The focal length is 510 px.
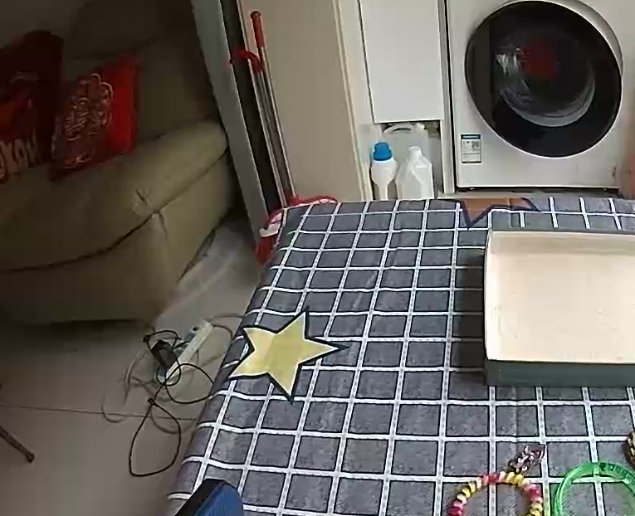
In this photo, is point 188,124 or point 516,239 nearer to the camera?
point 516,239

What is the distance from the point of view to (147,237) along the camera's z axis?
1.23 metres

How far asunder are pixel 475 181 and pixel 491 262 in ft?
3.94

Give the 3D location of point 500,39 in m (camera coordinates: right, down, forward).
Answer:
(0.485, -0.651, 1.325)

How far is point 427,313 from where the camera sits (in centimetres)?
52.5

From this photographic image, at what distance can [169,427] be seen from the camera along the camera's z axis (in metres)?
1.20

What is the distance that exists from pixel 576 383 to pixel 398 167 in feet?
4.17

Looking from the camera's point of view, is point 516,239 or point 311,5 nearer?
point 516,239

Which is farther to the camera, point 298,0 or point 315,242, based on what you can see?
point 298,0

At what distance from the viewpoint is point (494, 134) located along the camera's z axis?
1.56 meters

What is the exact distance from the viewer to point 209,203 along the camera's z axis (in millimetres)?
1482

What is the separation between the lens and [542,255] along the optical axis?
0.56 meters

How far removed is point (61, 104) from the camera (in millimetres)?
1644

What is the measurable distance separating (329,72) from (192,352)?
2.669 ft

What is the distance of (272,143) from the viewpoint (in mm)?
1387

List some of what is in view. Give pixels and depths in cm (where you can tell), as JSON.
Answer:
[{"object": "sofa", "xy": [101, 218], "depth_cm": 120.2}, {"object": "green bangle", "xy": [603, 506]}, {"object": "shallow teal tray", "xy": [624, 373], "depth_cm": 37.5}, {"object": "multicolour bead bracelet", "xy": [495, 510]}]

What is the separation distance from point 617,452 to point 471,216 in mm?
383

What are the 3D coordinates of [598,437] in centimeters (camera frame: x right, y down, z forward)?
(22.7, 14.6, 35.5)
